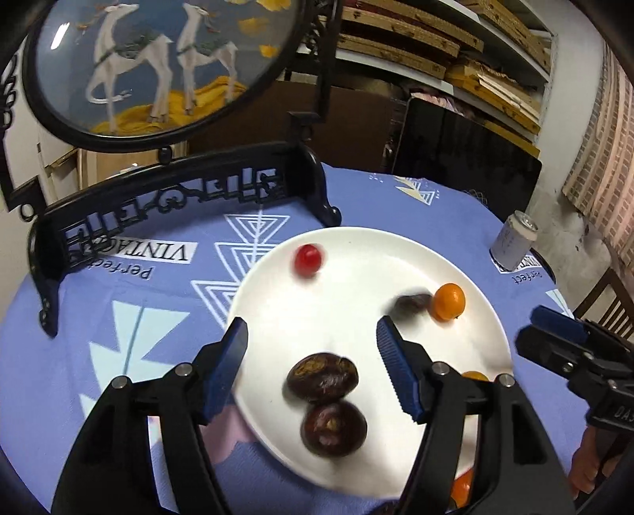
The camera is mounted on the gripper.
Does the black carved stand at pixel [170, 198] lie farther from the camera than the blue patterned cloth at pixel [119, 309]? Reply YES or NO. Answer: YES.
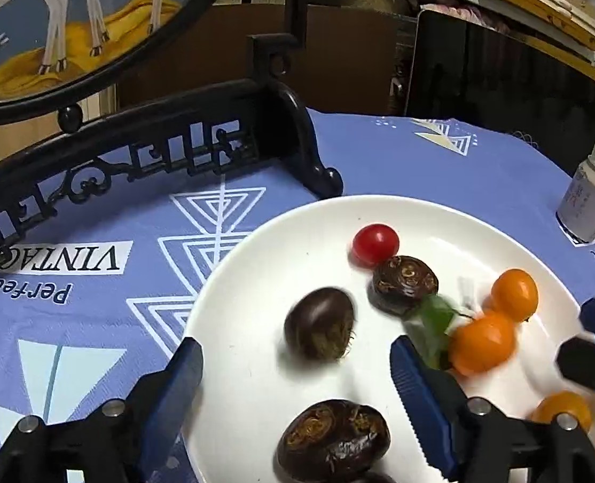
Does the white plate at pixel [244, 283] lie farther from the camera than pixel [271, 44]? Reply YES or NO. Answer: NO.
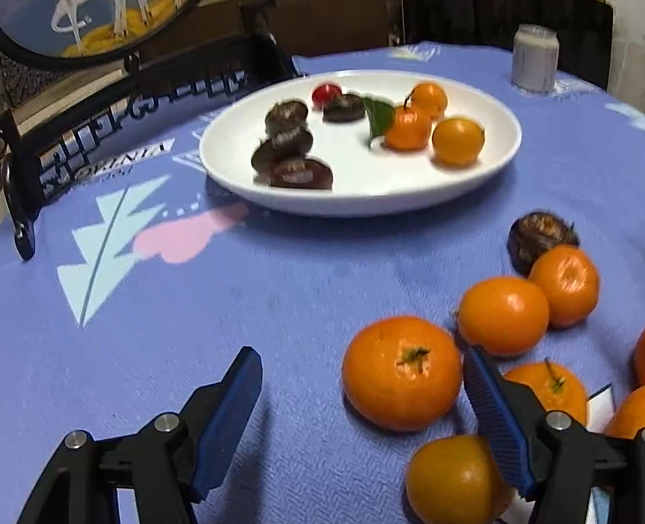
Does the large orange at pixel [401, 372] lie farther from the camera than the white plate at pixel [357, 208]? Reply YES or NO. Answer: NO.
